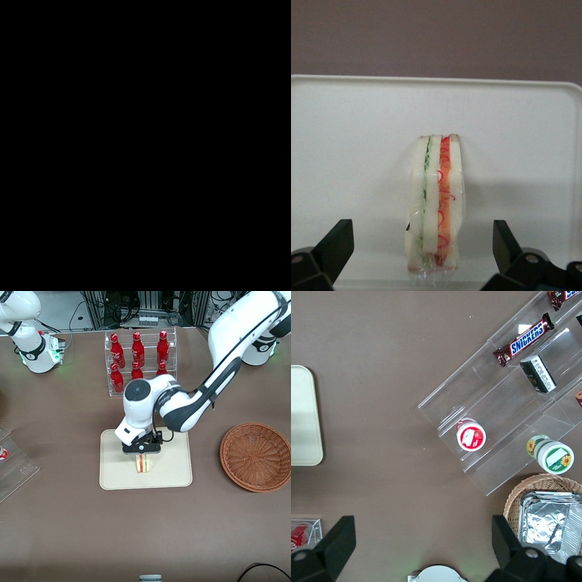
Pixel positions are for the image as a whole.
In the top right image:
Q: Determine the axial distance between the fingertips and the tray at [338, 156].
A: 124 mm
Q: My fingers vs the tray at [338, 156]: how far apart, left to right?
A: left 112 mm
